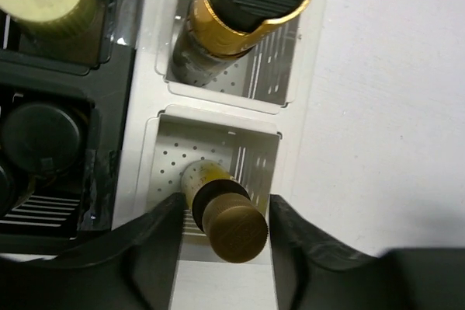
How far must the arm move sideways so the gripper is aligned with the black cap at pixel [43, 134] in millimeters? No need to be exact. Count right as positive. -94
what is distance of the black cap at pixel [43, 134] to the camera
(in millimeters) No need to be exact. 154
